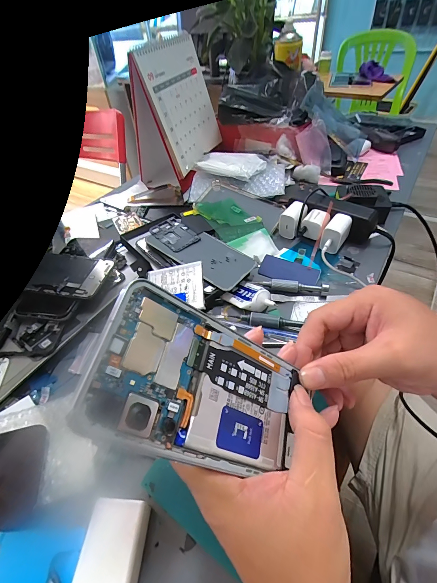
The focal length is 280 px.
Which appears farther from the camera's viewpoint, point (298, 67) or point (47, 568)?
point (298, 67)

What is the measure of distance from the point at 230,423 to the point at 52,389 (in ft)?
0.77

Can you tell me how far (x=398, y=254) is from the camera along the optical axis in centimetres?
144.9

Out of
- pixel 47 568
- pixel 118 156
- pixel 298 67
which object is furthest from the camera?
pixel 118 156

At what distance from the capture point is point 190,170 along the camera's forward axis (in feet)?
1.86

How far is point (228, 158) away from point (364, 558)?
39.14 inches

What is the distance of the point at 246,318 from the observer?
1.132 ft

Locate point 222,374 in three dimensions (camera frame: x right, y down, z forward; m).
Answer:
(0.002, 0.049, 0.167)

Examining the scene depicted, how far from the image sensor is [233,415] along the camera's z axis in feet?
0.54

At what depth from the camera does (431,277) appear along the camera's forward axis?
1.33 meters

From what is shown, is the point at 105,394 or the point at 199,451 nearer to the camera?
the point at 105,394

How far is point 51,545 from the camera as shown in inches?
8.11

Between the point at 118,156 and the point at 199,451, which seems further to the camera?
the point at 118,156

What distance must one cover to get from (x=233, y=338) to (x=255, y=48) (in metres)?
0.86

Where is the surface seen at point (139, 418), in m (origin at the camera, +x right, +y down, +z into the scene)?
(-0.036, 0.059, 0.130)

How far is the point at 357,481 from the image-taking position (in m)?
0.48

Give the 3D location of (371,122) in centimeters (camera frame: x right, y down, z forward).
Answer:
(36.4, -40.3, 67.5)

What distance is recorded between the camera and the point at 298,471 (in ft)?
0.53

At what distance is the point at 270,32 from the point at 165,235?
656 mm

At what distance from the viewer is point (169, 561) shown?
20.8 cm

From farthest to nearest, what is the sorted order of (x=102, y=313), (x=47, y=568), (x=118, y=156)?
(x=118, y=156) → (x=102, y=313) → (x=47, y=568)

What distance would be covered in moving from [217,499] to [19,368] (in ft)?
0.88

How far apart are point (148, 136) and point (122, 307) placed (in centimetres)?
56.0
